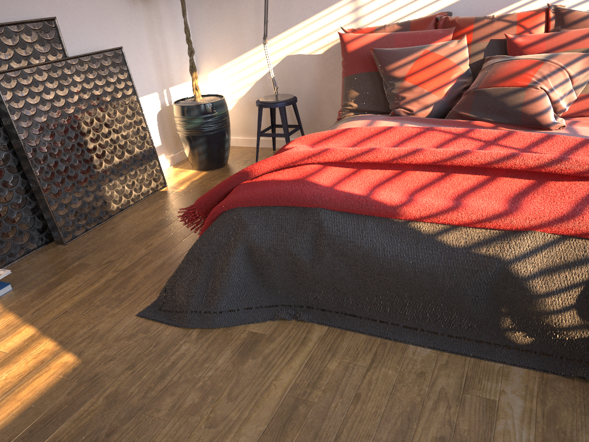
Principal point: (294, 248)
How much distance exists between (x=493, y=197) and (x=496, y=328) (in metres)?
0.48

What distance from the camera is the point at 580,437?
153cm

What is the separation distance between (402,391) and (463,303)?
0.39 m

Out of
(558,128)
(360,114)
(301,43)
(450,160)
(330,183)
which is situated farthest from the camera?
(301,43)

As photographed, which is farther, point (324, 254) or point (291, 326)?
point (291, 326)

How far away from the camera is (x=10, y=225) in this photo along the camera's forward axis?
293 cm

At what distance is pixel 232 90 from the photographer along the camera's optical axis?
452 centimetres

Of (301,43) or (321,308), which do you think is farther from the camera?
(301,43)

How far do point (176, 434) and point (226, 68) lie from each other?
139 inches

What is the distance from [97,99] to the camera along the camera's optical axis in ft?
10.9

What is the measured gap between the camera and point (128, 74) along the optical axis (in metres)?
3.57

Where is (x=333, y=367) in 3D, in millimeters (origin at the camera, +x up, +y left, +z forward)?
(-443, -145, 1905)

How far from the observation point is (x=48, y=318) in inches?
94.1

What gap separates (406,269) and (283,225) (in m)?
0.54

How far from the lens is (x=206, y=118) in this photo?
3.92 meters

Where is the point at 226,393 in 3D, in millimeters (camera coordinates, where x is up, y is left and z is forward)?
(-519, 245, 1834)

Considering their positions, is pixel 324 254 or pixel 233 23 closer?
pixel 324 254

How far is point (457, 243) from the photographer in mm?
1857

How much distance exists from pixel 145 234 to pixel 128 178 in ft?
2.09

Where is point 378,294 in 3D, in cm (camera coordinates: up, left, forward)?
(-18, -33, 201)

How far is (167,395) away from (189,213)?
1.08 m

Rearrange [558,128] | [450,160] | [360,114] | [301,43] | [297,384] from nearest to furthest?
[297,384] → [450,160] → [558,128] → [360,114] → [301,43]

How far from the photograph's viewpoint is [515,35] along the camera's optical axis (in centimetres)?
309
